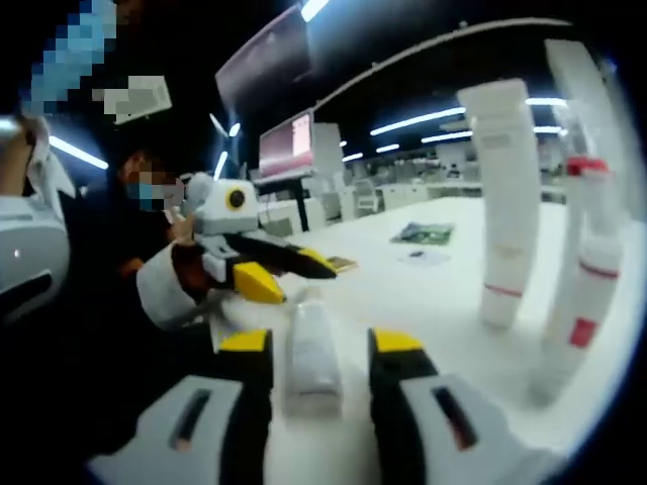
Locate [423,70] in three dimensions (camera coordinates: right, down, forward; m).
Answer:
(1.679, -2.824, 2.371)

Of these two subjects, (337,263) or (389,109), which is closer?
(337,263)

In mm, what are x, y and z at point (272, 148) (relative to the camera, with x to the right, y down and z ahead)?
(-214, -396, 838)

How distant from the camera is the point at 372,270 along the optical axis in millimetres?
293

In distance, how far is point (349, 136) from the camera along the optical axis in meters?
4.88

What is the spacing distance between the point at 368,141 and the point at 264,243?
17.610ft

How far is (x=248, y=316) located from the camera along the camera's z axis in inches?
8.51

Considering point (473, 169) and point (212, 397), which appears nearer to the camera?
point (212, 397)

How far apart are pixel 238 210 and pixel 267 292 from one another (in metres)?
0.12

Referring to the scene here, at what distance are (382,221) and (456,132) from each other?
5.21m

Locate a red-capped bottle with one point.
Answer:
(586, 252)

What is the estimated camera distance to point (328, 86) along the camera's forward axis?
118.99 inches

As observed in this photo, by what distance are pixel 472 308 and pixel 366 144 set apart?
541.3 centimetres

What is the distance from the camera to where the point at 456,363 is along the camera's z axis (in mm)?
106

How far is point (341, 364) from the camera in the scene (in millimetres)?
135

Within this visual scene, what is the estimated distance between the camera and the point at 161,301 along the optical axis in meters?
0.21

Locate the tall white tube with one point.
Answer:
(509, 202)

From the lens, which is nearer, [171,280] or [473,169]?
[171,280]

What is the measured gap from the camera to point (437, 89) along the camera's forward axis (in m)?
2.85
